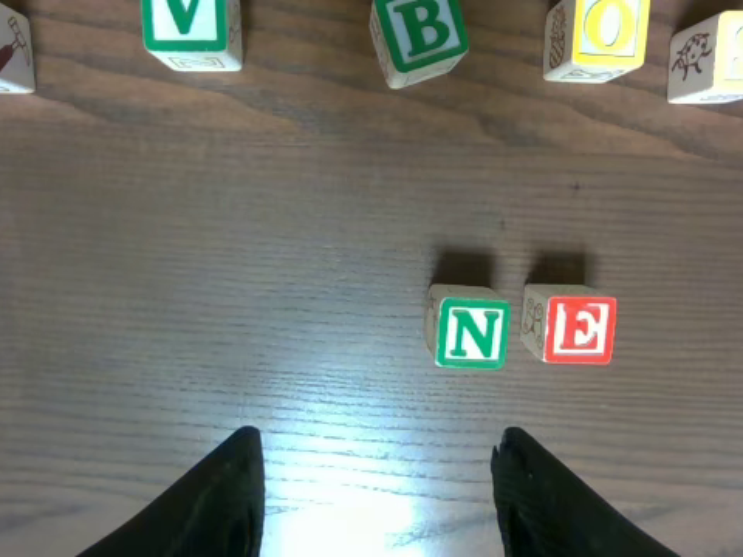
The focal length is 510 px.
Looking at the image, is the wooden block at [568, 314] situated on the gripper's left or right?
My answer: right.
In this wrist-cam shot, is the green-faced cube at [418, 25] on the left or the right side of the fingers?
Pretty sure it's right.
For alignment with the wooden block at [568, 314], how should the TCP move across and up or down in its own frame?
It's 8.2 cm to the right and 3.5 cm down in the gripper's frame.
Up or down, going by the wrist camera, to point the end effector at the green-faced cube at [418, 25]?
Looks like up.
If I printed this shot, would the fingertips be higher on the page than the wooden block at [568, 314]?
No.
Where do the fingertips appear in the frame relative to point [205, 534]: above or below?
In the frame, the fingertips are above point [205, 534].
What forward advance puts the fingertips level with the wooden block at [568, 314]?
I'd say 11.3 cm.
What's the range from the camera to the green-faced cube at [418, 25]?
18.8 cm or so.
